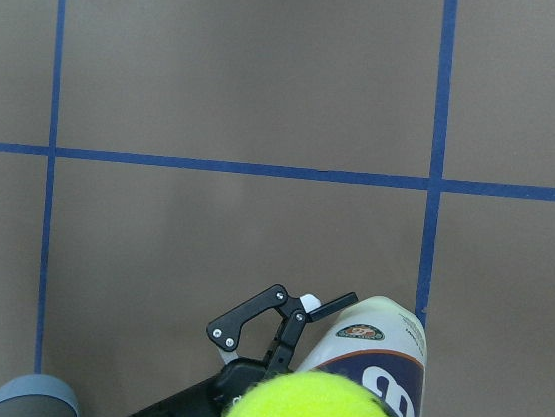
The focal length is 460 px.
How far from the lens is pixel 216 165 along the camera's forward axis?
0.438m

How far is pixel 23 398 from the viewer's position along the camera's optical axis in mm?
361

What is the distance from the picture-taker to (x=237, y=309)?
30.5cm

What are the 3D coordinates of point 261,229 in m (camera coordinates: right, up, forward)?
(-0.015, -0.020, 0.426)

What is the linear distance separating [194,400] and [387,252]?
0.193 m

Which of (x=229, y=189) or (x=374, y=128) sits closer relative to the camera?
(x=374, y=128)

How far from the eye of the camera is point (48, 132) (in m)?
0.504

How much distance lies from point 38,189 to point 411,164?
0.400m

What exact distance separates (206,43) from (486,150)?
268 millimetres

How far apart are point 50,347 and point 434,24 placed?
50.9cm

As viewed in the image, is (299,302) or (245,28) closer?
(299,302)

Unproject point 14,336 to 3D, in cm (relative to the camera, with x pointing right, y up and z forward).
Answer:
(-30.5, -14.9, 53.1)

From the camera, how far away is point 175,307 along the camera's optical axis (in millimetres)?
459

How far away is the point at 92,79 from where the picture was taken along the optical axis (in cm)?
48.2

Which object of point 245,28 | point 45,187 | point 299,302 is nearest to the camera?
point 299,302

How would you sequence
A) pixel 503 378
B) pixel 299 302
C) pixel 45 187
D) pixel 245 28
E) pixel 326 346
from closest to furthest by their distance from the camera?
pixel 326 346 < pixel 299 302 < pixel 503 378 < pixel 245 28 < pixel 45 187

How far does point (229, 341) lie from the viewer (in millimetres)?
301

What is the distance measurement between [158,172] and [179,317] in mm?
147

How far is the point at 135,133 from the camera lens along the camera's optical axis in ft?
1.533

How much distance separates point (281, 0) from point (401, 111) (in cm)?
14.8

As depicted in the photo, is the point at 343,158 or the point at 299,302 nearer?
the point at 299,302

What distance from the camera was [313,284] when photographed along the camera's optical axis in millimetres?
411

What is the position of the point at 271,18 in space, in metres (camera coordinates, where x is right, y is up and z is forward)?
(-0.005, 0.172, 0.414)
